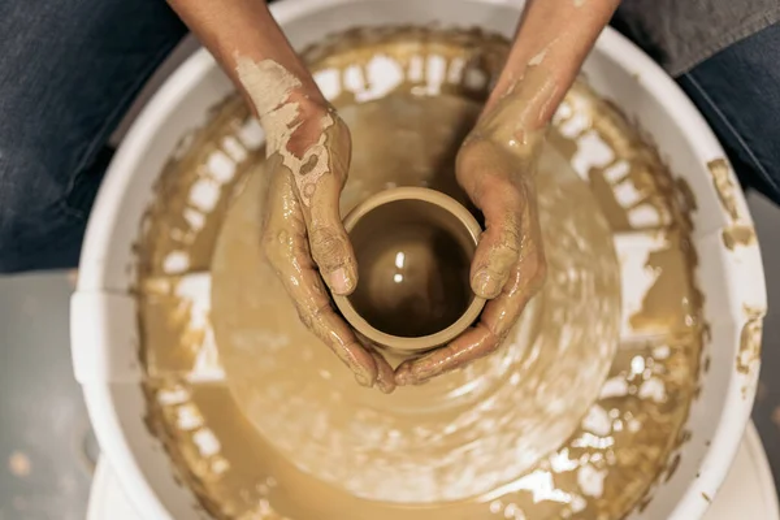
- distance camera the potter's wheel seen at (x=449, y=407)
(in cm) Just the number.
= 81.0
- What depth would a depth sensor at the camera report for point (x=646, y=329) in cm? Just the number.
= 83.0
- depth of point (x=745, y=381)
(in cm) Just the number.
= 76.5
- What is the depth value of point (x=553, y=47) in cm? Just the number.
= 75.7
